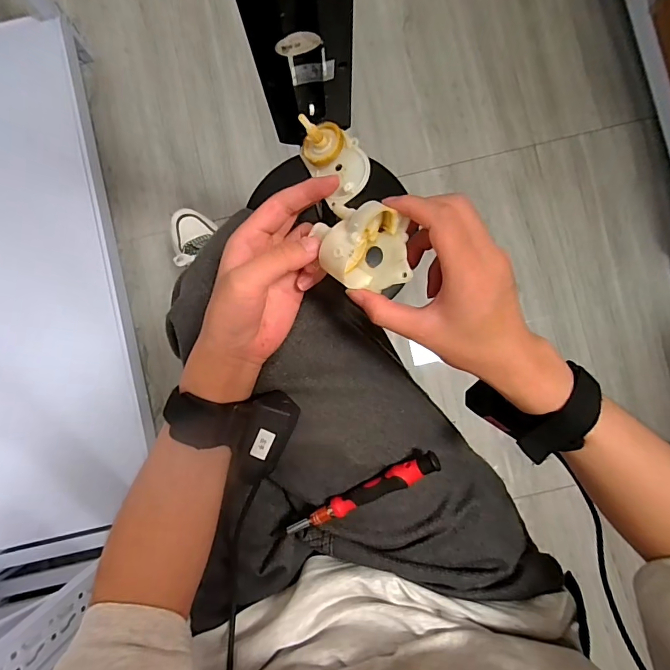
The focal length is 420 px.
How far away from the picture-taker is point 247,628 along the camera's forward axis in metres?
0.373

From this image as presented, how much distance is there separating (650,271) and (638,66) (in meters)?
0.458

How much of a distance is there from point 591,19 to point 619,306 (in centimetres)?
68.7

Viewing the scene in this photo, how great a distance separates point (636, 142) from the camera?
97.1 cm

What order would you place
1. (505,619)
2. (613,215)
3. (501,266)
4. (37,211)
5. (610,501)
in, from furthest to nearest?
(613,215) → (37,211) → (505,619) → (610,501) → (501,266)

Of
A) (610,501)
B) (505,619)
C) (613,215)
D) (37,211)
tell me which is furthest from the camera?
(613,215)

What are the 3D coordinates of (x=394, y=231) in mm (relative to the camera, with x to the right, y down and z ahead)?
(40, -71, 285)

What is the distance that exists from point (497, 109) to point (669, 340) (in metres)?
0.679

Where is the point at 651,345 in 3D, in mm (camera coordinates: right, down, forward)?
(710, 24, 942)

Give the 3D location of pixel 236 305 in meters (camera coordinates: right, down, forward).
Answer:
(-0.063, -0.019, 0.271)

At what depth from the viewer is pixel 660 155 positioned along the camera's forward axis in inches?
37.08

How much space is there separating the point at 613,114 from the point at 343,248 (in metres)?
1.092

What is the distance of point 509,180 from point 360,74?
17.93 inches

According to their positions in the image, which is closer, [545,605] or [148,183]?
[545,605]

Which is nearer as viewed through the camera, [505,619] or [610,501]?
[610,501]

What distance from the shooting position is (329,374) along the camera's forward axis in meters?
0.344

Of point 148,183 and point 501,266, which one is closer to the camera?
point 501,266

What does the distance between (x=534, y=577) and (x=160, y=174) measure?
1.088m

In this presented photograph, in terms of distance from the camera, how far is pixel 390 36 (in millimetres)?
1049

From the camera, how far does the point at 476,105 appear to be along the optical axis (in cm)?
104.7

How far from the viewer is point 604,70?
101.1cm

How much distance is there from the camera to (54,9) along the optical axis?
94.2 cm

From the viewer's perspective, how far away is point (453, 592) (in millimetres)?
355
